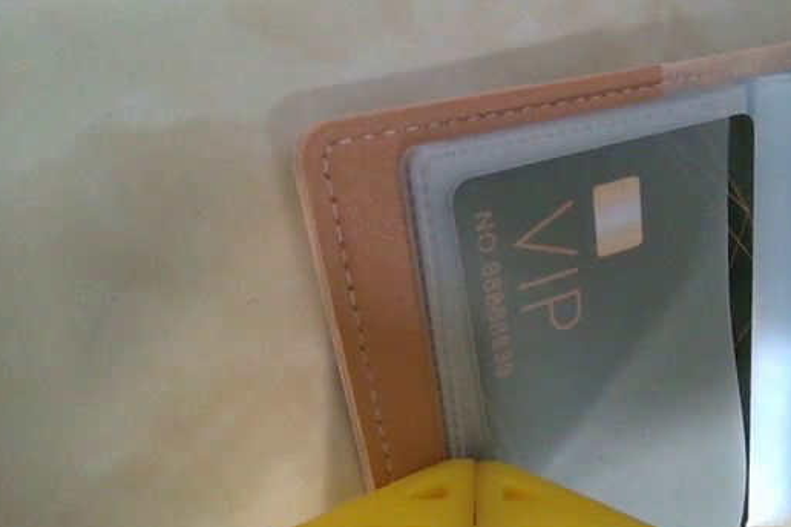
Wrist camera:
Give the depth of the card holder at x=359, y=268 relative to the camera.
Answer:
About 7.8 cm from the camera.
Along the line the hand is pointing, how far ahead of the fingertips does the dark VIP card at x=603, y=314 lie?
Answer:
About 1.4 cm along the axis.
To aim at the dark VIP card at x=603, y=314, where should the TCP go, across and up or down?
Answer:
I'd say 2.0 cm to the right and 2.4 cm up.
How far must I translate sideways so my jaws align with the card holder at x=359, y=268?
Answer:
For the card holder at x=359, y=268: 1.5 cm to the left.
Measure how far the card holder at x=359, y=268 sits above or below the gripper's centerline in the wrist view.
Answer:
Around 3.8 cm up, I think.
